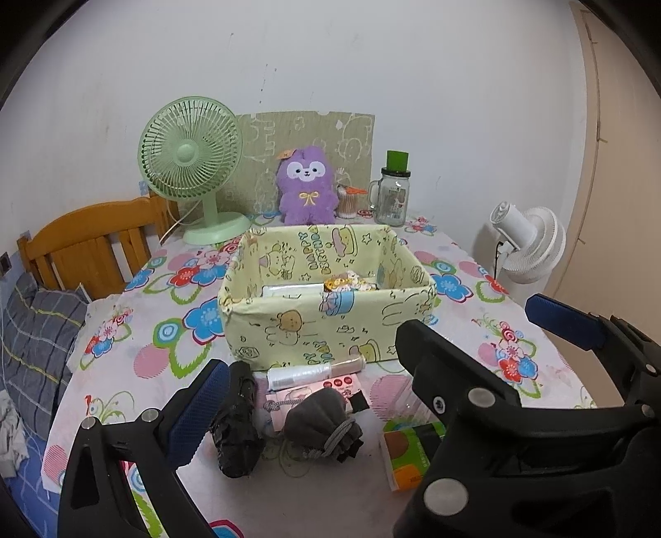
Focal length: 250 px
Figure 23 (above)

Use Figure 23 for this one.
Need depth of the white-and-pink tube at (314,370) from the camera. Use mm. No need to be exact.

228

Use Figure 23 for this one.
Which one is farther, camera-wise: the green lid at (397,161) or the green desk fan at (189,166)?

green lid

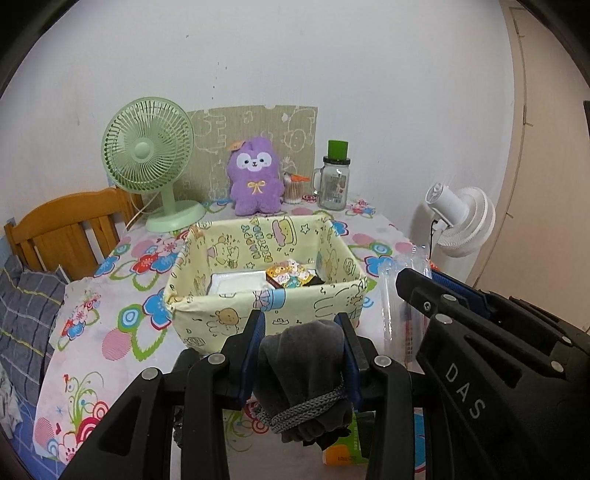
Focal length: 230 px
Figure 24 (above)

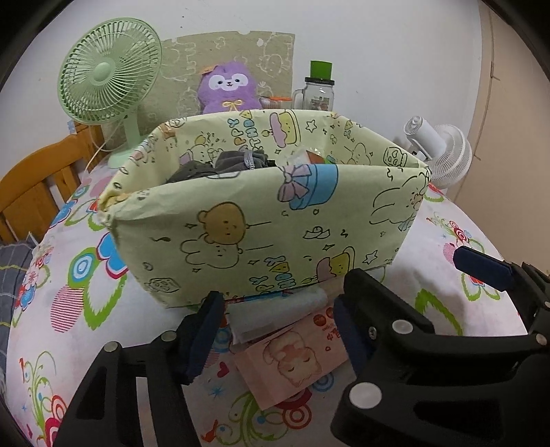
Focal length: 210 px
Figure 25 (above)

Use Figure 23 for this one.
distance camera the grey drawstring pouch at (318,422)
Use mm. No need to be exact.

175

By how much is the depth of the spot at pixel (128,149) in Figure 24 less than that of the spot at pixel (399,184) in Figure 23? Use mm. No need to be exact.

228

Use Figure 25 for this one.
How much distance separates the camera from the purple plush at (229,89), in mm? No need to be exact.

369

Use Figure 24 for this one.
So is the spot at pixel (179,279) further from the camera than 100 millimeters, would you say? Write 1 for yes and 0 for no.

1

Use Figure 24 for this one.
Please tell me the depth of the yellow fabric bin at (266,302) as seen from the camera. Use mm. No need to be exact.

192

